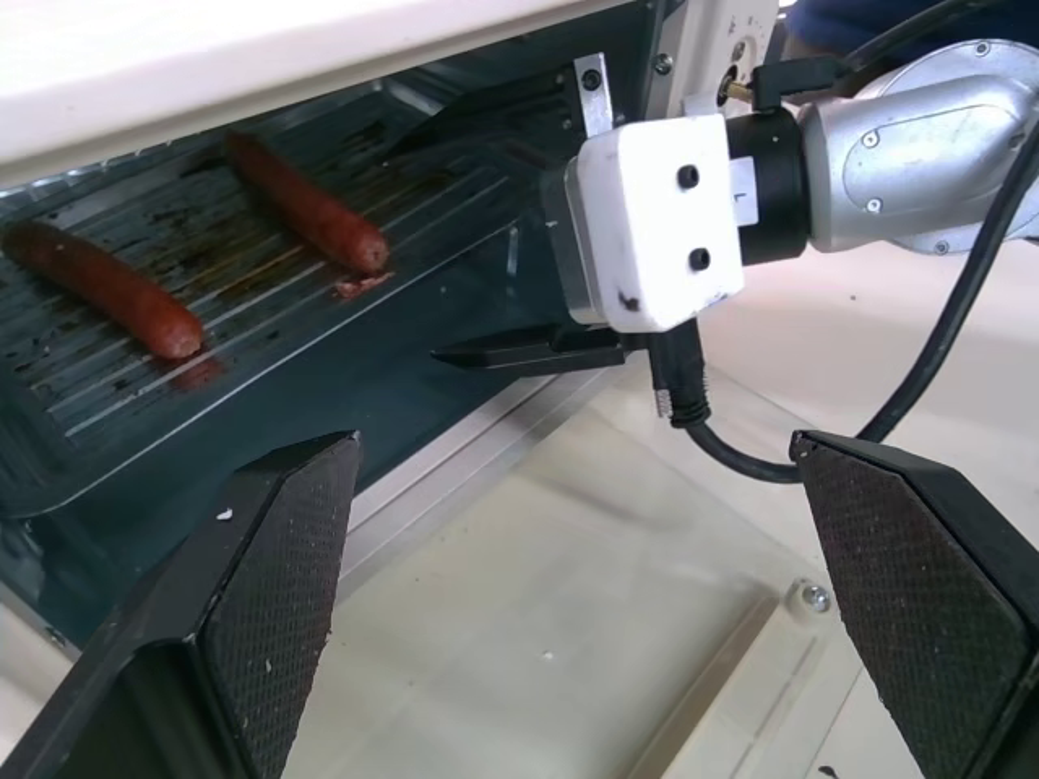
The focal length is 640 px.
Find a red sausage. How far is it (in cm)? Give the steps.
Location: (62, 258)
Opposite edges: (92, 305), (121, 262)
Apparent span = sqrt((121 - 92)**2 + (305 - 262)**2) = 52 px
True span ~ 1.9 cm
Distance from the camera = focal length * true span / apparent span = 640 * 1.9 / 52 = 23.4 cm
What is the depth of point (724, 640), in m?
0.229
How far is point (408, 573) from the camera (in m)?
0.237
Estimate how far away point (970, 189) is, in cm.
16.7
